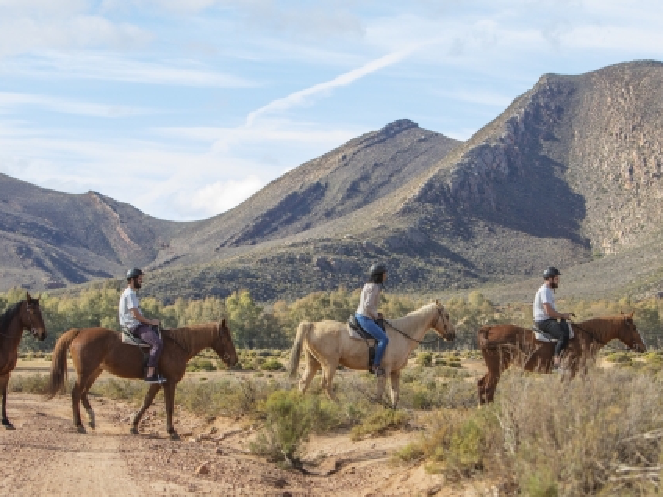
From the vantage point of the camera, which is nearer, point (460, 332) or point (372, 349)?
point (372, 349)

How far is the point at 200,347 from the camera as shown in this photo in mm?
16223

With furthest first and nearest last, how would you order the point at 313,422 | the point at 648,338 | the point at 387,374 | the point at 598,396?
the point at 648,338
the point at 387,374
the point at 313,422
the point at 598,396

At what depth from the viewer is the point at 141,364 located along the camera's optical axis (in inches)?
617

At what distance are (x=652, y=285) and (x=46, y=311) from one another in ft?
137

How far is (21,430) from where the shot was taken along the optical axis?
608 inches

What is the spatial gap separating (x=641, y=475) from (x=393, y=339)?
8797mm

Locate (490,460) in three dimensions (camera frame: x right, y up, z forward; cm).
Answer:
(142, -190, 916)

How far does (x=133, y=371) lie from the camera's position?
15.6 m

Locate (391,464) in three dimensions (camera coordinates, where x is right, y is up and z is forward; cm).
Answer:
(70, -253, 1196)

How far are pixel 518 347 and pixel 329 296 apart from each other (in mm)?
63523

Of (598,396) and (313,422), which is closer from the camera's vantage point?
(598,396)

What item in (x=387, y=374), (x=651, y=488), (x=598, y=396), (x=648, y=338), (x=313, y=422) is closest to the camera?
(x=651, y=488)

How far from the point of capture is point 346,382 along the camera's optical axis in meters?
19.5

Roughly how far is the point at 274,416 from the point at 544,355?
4.12 m

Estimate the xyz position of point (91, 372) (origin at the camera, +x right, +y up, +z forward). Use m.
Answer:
(-3.57, -1.86, 15.60)

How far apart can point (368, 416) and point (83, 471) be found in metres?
5.27

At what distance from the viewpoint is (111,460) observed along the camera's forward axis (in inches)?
484

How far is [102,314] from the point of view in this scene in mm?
76205

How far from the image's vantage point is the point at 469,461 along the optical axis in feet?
31.5

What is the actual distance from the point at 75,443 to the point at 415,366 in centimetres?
2829

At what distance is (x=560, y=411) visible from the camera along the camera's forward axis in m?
8.53

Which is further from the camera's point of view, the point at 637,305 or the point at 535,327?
the point at 637,305
